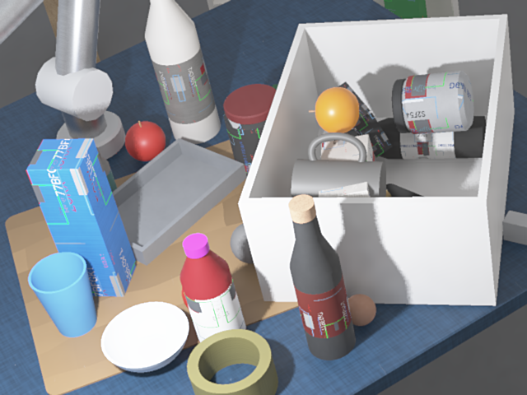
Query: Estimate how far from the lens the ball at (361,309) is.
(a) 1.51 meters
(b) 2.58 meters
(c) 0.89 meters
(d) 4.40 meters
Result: a
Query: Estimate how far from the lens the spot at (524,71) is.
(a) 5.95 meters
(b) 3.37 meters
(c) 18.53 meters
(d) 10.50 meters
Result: b
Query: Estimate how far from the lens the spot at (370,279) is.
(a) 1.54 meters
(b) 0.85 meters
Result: a
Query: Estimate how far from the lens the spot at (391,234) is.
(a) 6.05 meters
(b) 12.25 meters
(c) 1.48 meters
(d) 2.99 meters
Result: c
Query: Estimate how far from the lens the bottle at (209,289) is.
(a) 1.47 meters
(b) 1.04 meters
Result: a
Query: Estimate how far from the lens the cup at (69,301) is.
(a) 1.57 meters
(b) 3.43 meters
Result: a
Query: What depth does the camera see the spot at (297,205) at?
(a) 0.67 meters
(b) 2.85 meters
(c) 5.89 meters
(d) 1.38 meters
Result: d
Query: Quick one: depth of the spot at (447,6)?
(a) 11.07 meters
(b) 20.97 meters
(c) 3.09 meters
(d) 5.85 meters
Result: c
